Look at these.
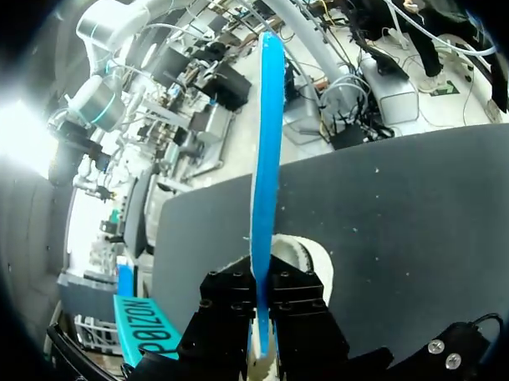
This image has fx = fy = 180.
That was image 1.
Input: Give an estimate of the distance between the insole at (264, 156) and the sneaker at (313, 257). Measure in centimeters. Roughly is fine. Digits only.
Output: 11
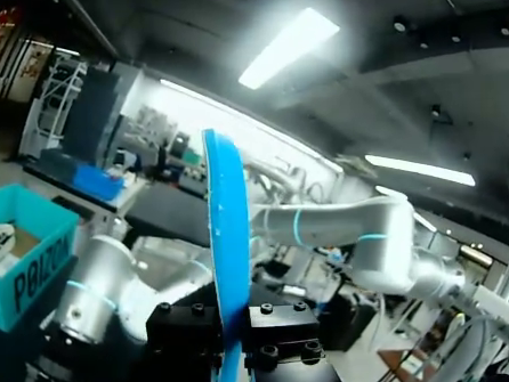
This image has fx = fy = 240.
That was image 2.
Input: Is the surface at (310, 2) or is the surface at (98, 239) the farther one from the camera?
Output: surface at (310, 2)
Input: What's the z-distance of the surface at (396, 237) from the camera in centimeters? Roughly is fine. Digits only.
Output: 39
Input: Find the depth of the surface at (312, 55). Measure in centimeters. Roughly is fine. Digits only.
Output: 285
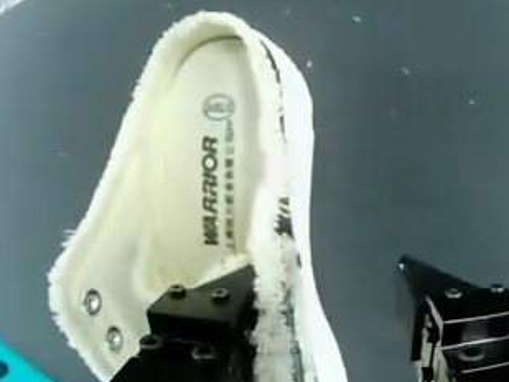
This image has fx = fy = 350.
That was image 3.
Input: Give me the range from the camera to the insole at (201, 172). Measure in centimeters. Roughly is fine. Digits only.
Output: 16
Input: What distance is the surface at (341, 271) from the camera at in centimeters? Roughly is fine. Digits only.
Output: 17
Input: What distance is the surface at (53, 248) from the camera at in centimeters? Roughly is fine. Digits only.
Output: 25
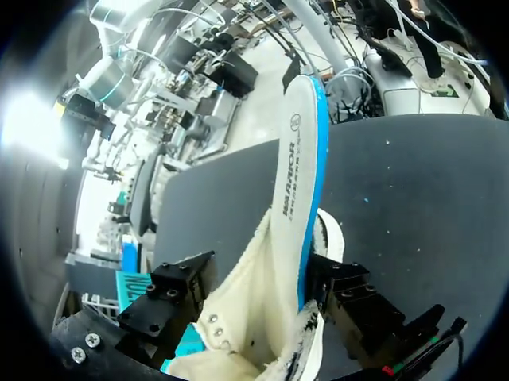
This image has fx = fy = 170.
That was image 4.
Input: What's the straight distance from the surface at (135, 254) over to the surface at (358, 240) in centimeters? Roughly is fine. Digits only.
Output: 146
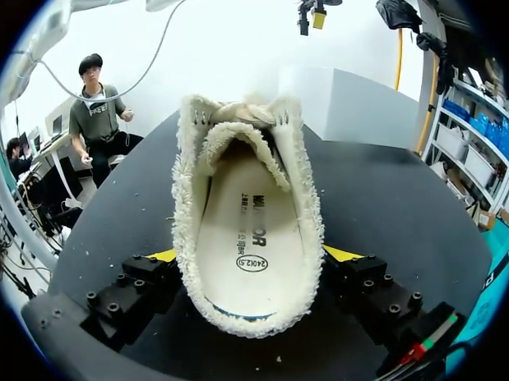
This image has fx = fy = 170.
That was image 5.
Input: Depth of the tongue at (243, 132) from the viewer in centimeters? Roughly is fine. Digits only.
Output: 11
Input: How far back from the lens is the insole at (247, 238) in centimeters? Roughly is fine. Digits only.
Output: 10
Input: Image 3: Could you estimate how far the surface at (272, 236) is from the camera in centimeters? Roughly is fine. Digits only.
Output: 9
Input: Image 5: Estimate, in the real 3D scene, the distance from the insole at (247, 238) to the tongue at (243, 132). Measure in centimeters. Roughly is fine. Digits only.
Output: 7
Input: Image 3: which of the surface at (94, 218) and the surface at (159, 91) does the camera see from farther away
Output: surface at (159, 91)
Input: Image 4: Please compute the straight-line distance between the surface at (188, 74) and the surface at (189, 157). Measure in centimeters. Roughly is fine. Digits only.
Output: 124
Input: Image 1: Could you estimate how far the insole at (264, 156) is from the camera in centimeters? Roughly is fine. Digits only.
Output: 7
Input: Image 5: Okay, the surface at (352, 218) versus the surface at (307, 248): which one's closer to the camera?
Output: surface at (307, 248)
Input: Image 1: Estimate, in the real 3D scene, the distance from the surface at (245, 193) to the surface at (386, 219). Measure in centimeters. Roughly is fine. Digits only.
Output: 21
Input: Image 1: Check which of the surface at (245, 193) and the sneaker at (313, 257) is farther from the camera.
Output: surface at (245, 193)
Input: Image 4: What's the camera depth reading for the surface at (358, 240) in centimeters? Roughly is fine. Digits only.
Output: 14
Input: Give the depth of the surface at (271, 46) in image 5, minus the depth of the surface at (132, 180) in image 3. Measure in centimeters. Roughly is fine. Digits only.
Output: 88
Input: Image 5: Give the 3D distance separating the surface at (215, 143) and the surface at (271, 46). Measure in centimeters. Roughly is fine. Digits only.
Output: 145
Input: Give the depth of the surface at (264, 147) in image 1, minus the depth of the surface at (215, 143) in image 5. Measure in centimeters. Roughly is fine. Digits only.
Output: -4
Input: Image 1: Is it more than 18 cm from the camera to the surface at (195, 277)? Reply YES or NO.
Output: YES
